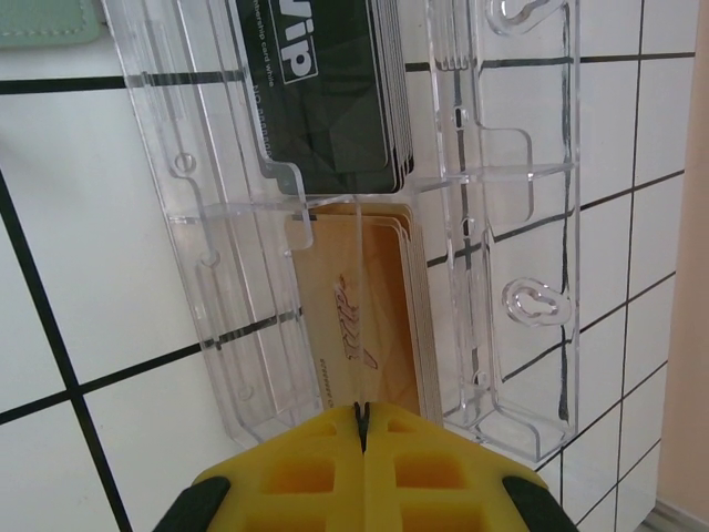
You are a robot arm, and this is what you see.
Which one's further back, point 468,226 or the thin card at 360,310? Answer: Point 468,226
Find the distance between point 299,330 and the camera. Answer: Approx. 19.6 cm
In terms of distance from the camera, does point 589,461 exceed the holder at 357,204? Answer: Yes
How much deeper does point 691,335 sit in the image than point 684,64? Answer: Approx. 8.8 cm
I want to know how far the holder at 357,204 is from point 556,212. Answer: Approx. 22.0 cm
